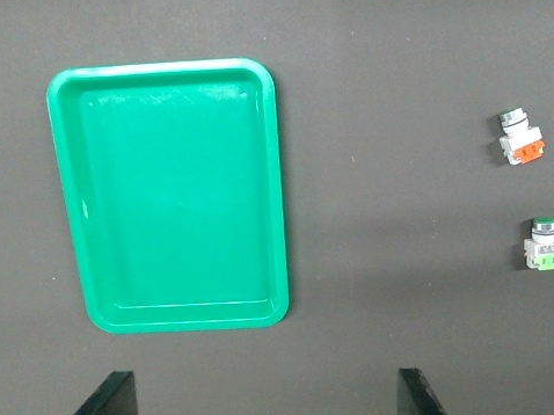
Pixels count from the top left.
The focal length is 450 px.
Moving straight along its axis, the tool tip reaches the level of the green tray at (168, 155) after 15.8 in.
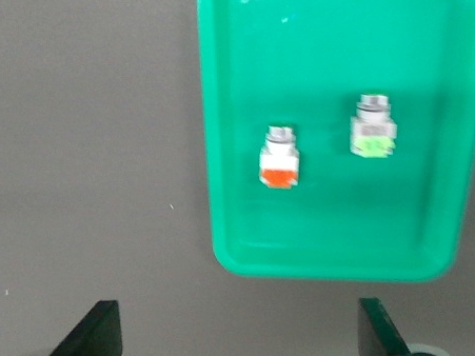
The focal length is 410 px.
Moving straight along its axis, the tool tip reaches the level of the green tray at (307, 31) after 9.4 in.
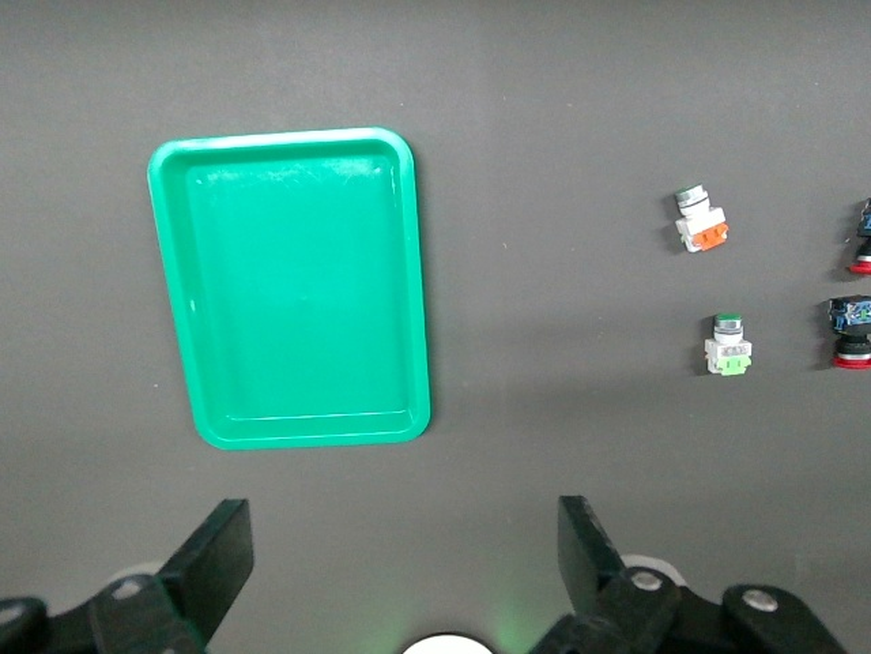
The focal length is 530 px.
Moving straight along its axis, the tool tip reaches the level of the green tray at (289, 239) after 15.9 in.
